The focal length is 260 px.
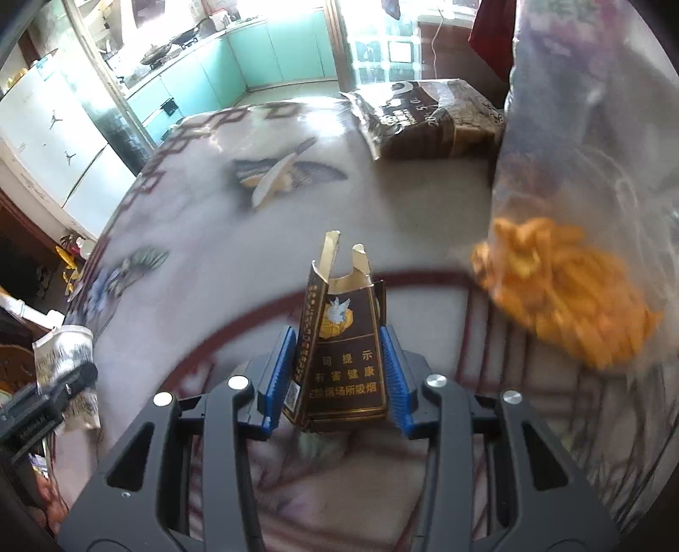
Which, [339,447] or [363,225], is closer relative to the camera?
[339,447]

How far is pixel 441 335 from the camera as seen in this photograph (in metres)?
0.14

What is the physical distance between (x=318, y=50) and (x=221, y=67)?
2.860ft

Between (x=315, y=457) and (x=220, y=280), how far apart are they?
0.441ft

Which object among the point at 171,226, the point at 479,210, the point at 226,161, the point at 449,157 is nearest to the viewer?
the point at 479,210

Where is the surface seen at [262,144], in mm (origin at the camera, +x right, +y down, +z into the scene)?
(-81, -131, 250)

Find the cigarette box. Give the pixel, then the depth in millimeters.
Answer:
(340, 353), 108 millimeters

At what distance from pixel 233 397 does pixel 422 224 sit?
153 mm

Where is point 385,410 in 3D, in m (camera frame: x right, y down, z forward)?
(0.021, 0.062, 0.099)

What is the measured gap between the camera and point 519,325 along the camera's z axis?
0.13 meters

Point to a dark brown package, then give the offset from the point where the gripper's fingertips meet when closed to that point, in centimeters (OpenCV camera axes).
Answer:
[429, 121], offset (7.1, -15.0, 4.4)

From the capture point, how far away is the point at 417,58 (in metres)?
0.56

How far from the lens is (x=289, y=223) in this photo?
191 millimetres

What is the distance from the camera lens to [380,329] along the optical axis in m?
0.11

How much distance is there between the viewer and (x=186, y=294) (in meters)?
0.18

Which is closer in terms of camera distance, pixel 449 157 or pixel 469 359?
pixel 469 359

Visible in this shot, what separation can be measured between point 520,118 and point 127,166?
202.5 cm

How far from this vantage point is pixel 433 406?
0.227 ft

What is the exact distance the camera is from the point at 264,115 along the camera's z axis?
28.4 cm
